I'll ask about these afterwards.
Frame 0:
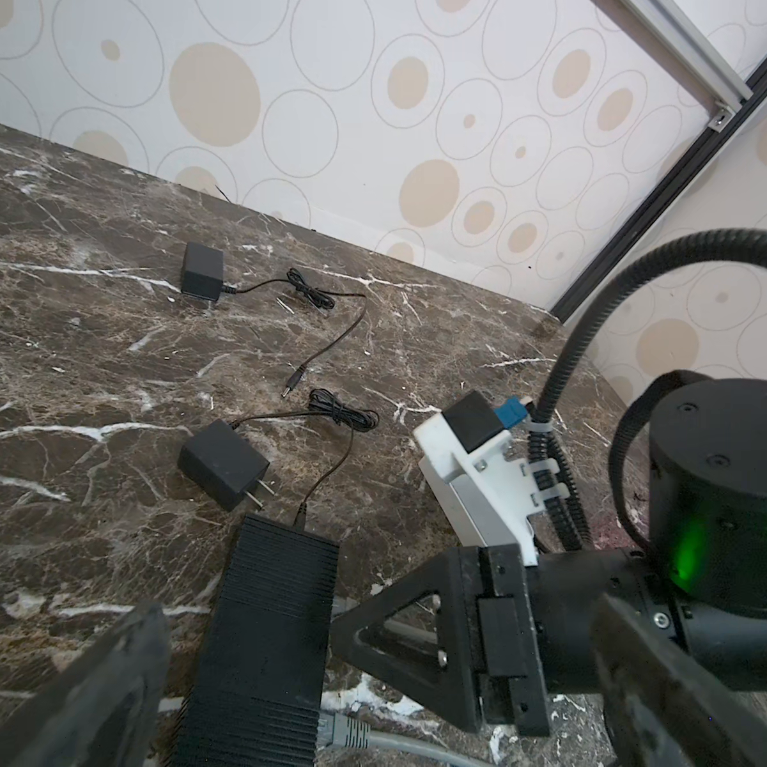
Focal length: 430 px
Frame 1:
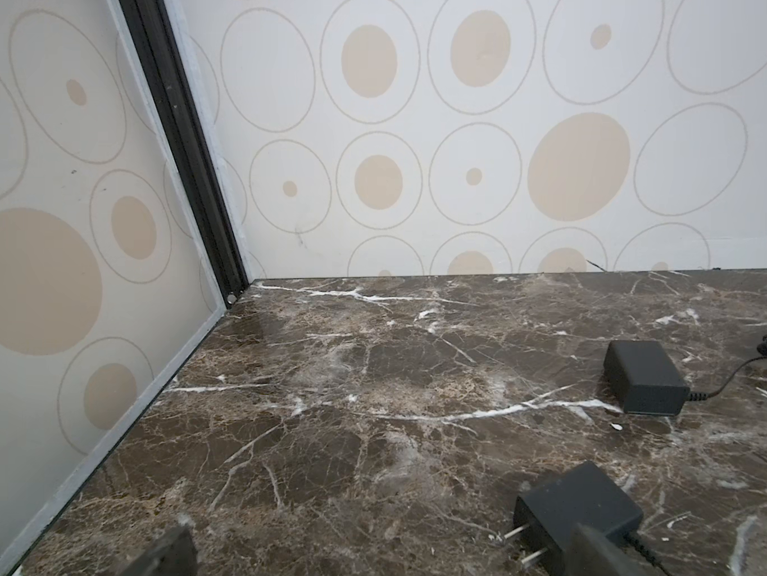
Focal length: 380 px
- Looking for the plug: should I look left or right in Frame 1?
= right
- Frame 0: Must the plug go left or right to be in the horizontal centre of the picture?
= right
